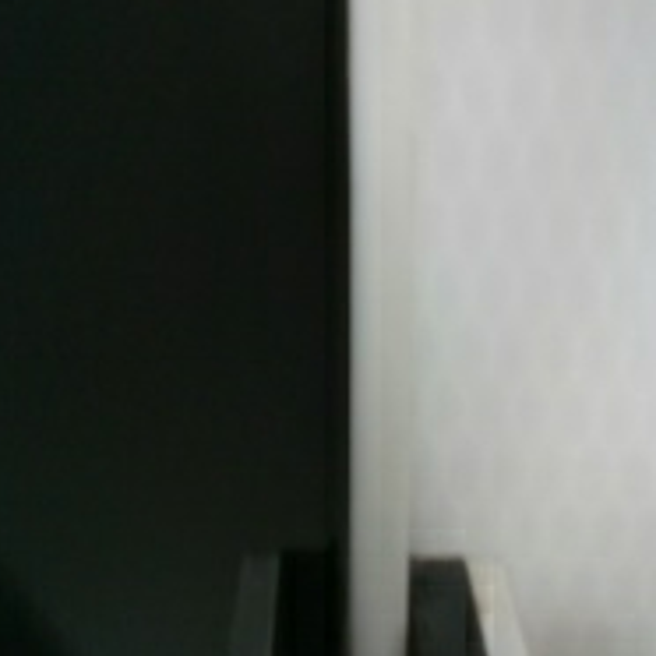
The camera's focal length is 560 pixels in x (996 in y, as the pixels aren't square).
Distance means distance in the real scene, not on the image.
Kindly provide the distance between the spot at pixel x=280, y=234 and the spot at pixel x=33, y=340. Roughly is fine.
5 cm.
camera to the spot at pixel x=153, y=407 distance pls
A. 5 cm
B. 11 cm
B.
How much is the distance from the spot at pixel x=234, y=477 to the spot at pixel x=96, y=368?
A. 3 cm
B. 5 cm
A.
How far does the camera sit from the spot at pixel x=33, y=340?
A. 11 cm
B. 5 cm
C. 2 cm
D. 1 cm
A.
Please verify whether the lens is less than 30 cm from the spot at pixel x=234, y=477.
A. No
B. Yes
B.
What distance separates the spot at pixel x=227, y=336 from the camera?
A. 11 cm
B. 3 cm
C. 7 cm
D. 4 cm
A.
The spot at pixel x=280, y=234 is less than 6.3 cm from camera, true?
A. No
B. Yes
A.
How much distance separates the camera from the spot at pixel x=227, y=382?
A. 11 cm
B. 5 cm
A.
